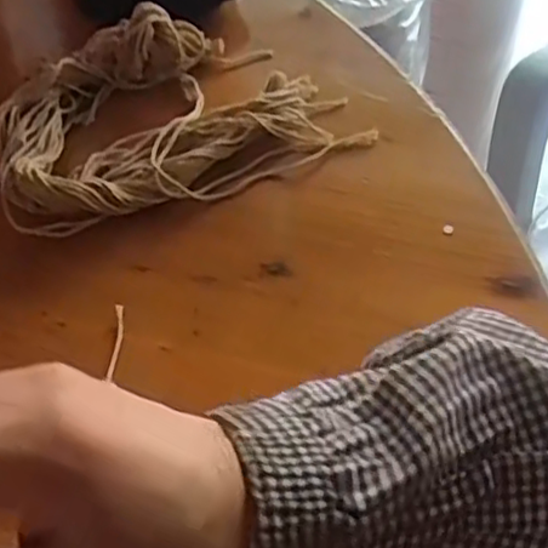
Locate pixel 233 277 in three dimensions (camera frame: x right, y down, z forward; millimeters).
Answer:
(-20, 2, 396)

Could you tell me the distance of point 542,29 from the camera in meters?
1.109

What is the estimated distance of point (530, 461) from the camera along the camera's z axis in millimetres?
246

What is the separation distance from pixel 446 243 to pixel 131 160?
7.00 inches

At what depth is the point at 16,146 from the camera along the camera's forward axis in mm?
450

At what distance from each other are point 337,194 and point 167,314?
0.113 meters

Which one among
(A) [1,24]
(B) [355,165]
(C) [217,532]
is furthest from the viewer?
(A) [1,24]

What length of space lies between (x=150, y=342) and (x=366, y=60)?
239mm

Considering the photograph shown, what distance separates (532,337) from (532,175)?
1.846 feet

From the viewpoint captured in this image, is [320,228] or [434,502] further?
[320,228]

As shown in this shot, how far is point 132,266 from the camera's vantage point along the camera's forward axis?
1.325 feet

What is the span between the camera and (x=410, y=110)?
46.1 centimetres

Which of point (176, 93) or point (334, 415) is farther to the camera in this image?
point (176, 93)

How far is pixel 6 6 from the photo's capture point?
62.0 centimetres

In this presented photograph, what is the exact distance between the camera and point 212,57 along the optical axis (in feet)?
1.657

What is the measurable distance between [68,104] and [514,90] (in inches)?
17.29

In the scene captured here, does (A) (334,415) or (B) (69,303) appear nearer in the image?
(A) (334,415)

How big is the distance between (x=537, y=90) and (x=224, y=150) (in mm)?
421

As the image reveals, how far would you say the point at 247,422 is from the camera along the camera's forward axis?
235 millimetres

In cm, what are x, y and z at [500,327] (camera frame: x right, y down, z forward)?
(8.4, 2.0, 28.9)

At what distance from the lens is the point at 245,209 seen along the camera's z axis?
1.391ft

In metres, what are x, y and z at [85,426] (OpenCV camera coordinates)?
(-0.045, 0.036, 0.191)

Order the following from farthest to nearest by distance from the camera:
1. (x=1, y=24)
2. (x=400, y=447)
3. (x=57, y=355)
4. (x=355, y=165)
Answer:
(x=1, y=24) → (x=355, y=165) → (x=57, y=355) → (x=400, y=447)
